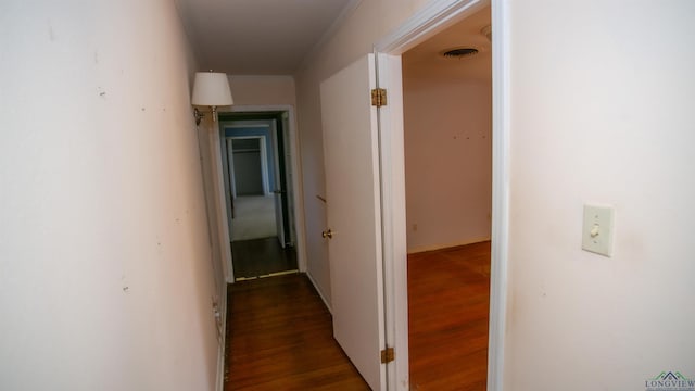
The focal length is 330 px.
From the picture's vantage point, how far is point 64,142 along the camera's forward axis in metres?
0.56

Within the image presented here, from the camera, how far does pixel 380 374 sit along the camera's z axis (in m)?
1.92

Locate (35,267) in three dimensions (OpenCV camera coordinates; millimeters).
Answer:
(-460, 106, 489)

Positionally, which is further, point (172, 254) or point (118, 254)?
point (172, 254)

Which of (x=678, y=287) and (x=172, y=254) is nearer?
(x=678, y=287)

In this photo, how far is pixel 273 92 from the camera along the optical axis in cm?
383

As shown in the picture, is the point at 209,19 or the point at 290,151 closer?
the point at 209,19

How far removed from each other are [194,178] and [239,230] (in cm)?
493

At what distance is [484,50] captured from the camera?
3.18m

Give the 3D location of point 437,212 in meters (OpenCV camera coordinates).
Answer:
(1.27, 0.24, 4.72)

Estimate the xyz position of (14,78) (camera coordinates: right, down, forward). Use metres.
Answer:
(-0.48, -0.17, 0.48)

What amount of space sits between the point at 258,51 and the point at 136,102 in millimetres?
2144

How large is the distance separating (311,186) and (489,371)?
2.71 metres

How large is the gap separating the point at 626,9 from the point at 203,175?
114 inches

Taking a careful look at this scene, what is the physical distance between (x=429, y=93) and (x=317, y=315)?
316 cm

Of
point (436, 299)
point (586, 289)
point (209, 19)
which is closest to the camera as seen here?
point (586, 289)

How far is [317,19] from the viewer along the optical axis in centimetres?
219

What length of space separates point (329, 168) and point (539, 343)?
1.78 meters

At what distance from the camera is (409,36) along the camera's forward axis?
141 cm

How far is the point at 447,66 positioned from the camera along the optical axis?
3799mm

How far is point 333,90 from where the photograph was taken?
85.4 inches

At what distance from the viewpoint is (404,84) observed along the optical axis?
14.0 feet

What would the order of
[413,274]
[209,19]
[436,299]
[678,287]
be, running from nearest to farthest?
[678,287] → [209,19] → [436,299] → [413,274]
